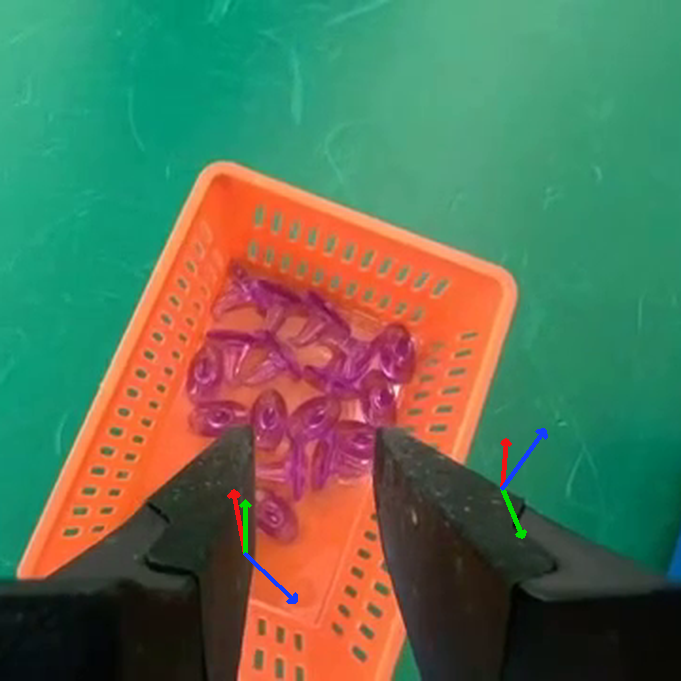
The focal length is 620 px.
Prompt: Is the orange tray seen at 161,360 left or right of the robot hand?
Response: left

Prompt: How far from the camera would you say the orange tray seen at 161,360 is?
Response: 22.3 cm

